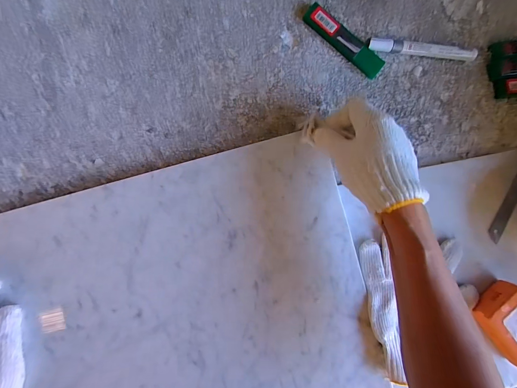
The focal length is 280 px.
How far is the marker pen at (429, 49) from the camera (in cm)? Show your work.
Opposite edges: (368, 43), (477, 55)
Physical size across the line of sight ≈ 13.8 cm
Size in pixels = √((477 − 368)² + (55 − 43)²) = 110 px
Distance = focal length × physical size ÷ size in pixels = 280 × 13.8 ÷ 110 = 35.1 cm
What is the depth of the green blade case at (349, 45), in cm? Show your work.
Opposite edges: (307, 9), (379, 71)
Physical size across the line of sight ≈ 11.7 cm
Size in pixels = √((379 − 307)² + (71 − 9)²) = 95 px
Distance = focal length × physical size ÷ size in pixels = 280 × 11.7 ÷ 95 = 34.5 cm
